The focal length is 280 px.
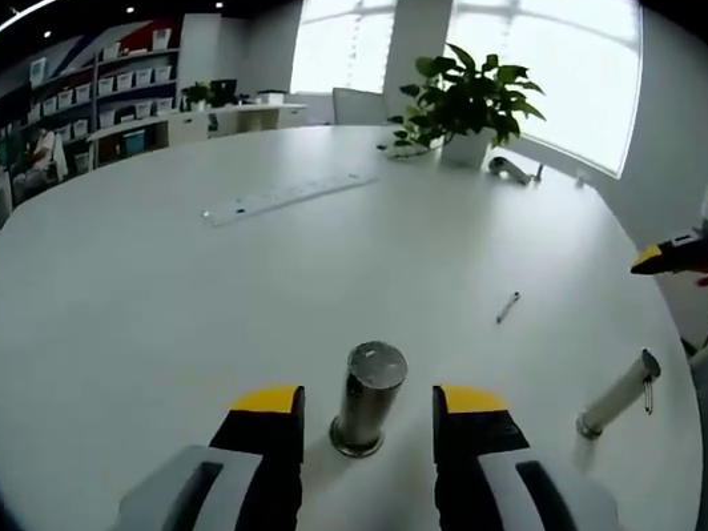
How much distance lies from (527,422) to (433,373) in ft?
0.233

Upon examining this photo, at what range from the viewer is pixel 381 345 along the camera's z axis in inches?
3.55

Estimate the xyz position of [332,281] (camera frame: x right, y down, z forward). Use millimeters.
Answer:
(-17, 13, 224)

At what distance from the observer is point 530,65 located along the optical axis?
1.520 m

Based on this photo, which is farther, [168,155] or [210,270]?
[168,155]

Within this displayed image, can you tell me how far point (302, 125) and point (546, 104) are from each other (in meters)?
2.499

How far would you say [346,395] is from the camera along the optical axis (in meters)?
0.089

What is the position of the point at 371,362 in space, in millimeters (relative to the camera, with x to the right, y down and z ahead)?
(6, 31, 85)

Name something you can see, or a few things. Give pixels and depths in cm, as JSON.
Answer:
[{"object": "potted plant", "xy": [465, 99], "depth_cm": 61.7}, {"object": "white power strip", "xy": [293, 196], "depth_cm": 36.6}]

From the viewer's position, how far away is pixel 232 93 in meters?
2.764

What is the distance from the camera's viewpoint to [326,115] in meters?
3.216

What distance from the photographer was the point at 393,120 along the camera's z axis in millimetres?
697

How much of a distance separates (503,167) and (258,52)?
4.997 metres

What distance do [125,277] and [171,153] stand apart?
54.5 centimetres

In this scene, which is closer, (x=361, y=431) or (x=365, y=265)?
(x=361, y=431)

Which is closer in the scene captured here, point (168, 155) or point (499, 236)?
point (499, 236)

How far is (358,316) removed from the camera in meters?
0.196

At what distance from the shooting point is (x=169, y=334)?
0.507 feet
